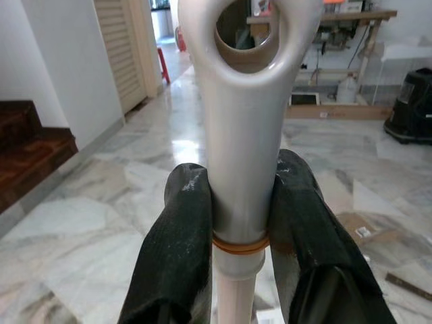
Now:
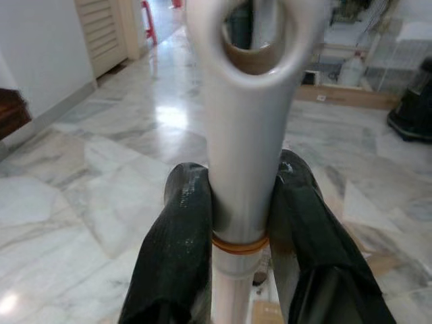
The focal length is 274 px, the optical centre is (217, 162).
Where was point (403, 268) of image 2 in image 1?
[410, 243]
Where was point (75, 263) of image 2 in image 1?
[133, 258]
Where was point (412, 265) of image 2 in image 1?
[418, 240]
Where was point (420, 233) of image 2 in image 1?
[422, 214]
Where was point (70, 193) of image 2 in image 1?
[119, 206]
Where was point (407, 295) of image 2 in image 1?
[415, 263]
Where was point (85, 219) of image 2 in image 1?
[135, 225]
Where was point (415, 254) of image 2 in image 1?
[419, 231]
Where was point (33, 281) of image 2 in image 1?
[102, 273]
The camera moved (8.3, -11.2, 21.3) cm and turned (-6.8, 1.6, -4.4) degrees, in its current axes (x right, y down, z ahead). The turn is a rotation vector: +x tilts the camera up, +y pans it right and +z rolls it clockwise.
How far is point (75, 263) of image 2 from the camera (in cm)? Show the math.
Same point in image 1: (133, 258)
Lens distortion: small
With the camera's turn undone = (133, 258) rotated by (6.8, -1.6, 4.4) degrees = (122, 217)
Parallax in x = 122 - 75 = 47 px
Pixels from centre = 122 - 217 = -95 px
Depth = (focal length * move right - pixels from centre * move ahead) / parallax = (274 * 8.3 - (-95) * 21.3) / 47 = (2274.2 - (-2023.5)) / 47 = 4297.7 / 47 = 91.4 cm
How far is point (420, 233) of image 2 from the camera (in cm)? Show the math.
Same point in image 1: (422, 214)
Lens distortion: small
With the camera's turn undone = (422, 214) rotated by (6.8, -1.6, 4.4) degrees = (404, 195)
Parallax in y = 195 - 233 = -38 px
Pixels from centre = 195 - 162 = 33 px
Depth = (focal length * move down - pixels from centre * move ahead) / parallax = (274 * (-11.2) - 33 * 21.3) / (-38) = (-3068.8 - 702.9) / (-38) = -3771.7 / (-38) = 99.3 cm
